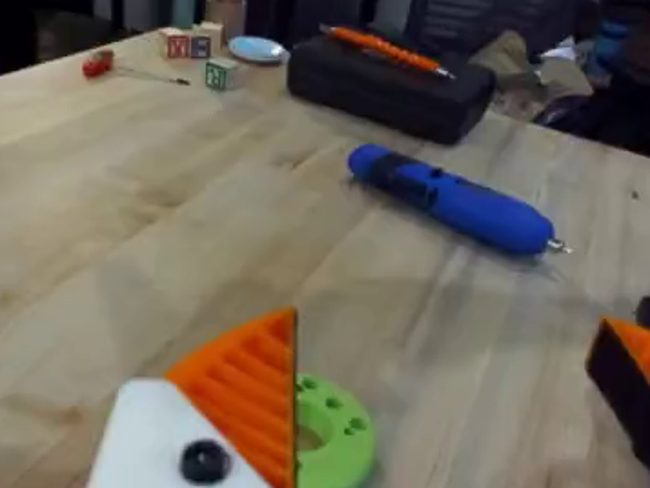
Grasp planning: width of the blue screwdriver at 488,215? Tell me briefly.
About 44 mm across.
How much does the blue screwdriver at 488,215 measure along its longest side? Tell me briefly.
Somewhere around 231 mm.
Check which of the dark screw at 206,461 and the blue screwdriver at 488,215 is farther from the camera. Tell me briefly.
The blue screwdriver.
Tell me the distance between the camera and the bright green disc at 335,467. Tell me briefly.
It's 346 mm away.
